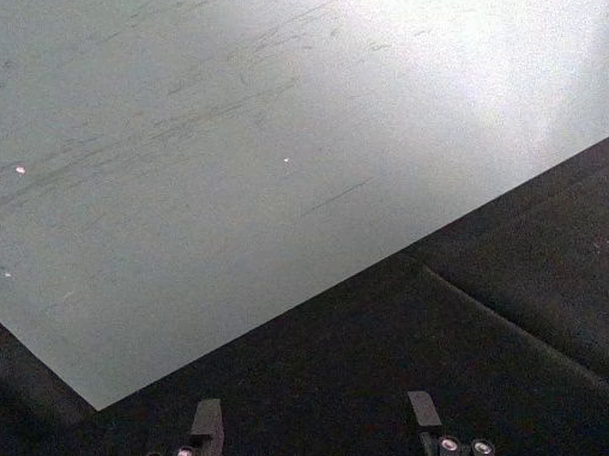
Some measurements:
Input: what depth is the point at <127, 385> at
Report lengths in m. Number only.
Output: 0.727
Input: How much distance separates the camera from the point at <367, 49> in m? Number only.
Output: 0.679
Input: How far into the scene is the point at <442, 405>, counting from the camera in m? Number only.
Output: 0.300
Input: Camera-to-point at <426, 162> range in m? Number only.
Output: 0.776
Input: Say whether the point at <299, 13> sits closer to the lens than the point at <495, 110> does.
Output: Yes.
